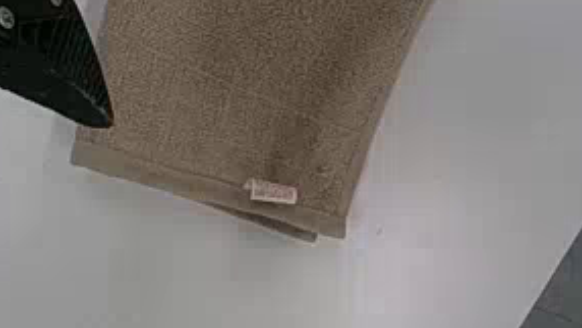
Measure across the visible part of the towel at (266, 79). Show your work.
Real size ≈ 16.4 cm
Edges: (105, 27), (379, 117)
Apparent size = sqrt((379 - 105)^2 + (117 - 27)^2) = 288 px
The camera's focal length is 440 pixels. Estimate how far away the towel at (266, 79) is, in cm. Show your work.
Distance = focal length * real size / apparent size = 440 * 16.4 / 288 = 25.1 cm
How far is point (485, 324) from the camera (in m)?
0.359
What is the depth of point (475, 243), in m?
0.330
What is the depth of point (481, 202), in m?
0.319
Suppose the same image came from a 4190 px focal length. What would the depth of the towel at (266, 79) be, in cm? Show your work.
Distance = focal length * real size / apparent size = 4190 * 16.4 / 288 = 238.6 cm
